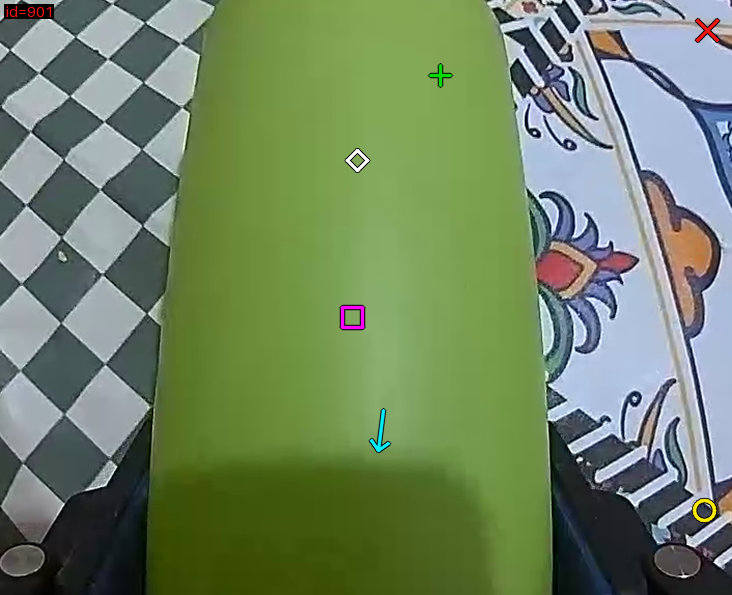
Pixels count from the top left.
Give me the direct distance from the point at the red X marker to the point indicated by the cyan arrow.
179 mm.
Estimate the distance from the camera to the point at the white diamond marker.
89 mm.
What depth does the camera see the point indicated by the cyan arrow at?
77 mm.
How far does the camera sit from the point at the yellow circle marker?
132 mm.
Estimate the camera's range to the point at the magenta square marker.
82 mm.
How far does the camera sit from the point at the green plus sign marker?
97 mm.
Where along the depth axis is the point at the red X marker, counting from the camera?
173 mm.
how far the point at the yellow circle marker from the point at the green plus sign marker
116 mm.
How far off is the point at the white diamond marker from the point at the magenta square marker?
23 mm.
